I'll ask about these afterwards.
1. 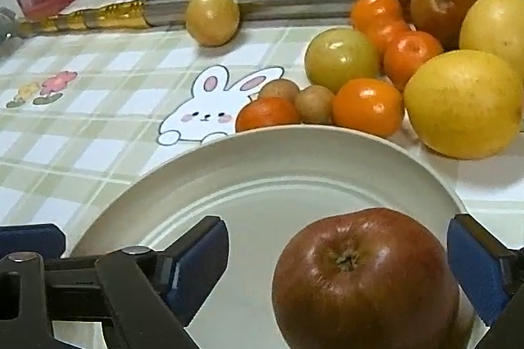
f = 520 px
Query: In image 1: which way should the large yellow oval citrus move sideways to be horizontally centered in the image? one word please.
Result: left
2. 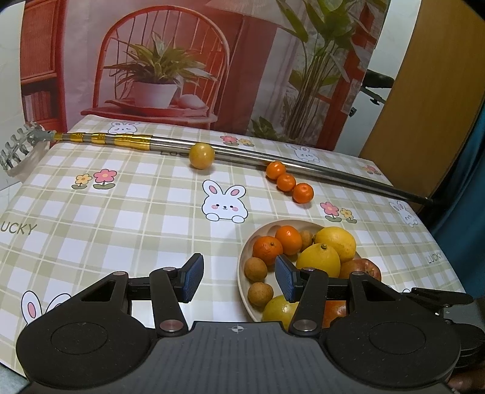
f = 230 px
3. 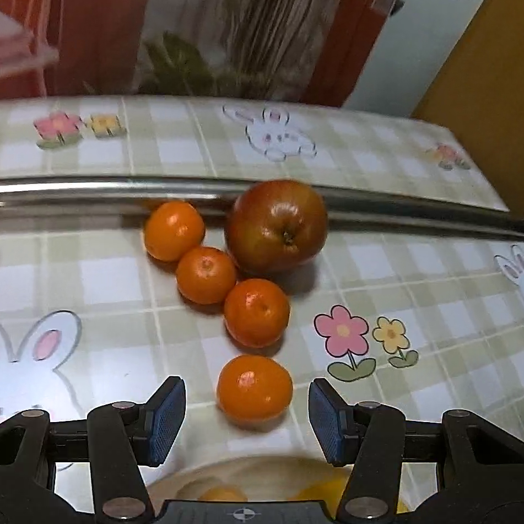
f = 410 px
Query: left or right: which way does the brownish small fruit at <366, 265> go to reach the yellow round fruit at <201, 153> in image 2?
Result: left
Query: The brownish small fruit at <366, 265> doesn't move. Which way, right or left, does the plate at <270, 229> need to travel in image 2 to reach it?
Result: right
